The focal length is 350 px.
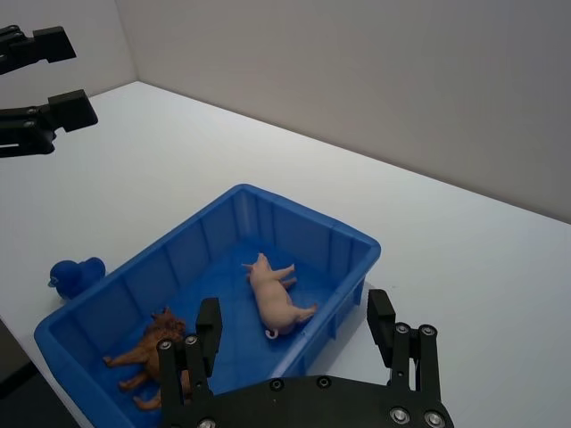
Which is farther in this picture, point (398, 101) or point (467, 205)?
point (398, 101)

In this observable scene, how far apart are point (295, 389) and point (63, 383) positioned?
0.674 ft

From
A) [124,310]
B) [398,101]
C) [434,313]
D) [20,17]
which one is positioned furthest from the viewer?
[20,17]

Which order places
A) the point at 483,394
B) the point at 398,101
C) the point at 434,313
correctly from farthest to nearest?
the point at 398,101, the point at 434,313, the point at 483,394

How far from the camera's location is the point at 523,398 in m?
0.281

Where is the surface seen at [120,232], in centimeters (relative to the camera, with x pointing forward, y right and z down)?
(46.2, -21.5, 2.4)

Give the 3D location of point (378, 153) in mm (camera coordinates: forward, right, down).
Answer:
(559, 151, -97)

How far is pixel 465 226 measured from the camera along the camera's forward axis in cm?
43.2

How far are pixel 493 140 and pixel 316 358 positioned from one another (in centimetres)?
34.9

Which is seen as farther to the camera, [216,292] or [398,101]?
[398,101]

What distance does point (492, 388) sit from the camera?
288 millimetres

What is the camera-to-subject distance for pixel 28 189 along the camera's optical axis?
1.780ft

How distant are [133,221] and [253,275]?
0.716 feet

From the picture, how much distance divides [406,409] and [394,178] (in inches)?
17.51

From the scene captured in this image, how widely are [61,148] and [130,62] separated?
0.340 m

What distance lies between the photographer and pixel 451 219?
0.442m

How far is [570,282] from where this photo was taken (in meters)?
0.362

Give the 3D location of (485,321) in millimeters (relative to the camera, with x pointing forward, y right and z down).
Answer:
(334, 194, 103)

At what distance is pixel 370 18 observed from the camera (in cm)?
45.9

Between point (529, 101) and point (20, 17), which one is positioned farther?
point (20, 17)

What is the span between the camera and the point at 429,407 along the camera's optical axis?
0.337 feet

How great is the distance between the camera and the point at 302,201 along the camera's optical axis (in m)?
0.488

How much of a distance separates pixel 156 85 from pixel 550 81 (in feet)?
2.575
